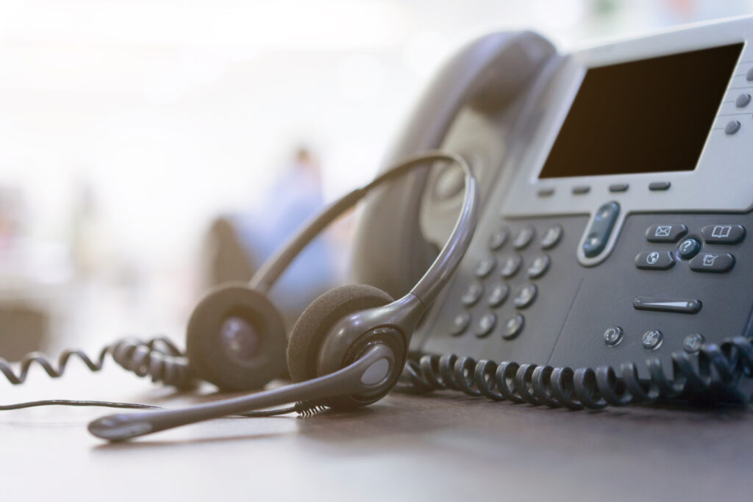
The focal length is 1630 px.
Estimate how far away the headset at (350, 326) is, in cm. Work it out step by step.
Edge pixels: (110, 442), (470, 165)
Actual size ~ 22.5 cm
Size in pixels = sqrt((470 - 110)**2 + (442 - 165)**2) = 454 px
Depth = focal length * actual size / size in pixels = 1630 * 22.5 / 454 = 80.8 cm
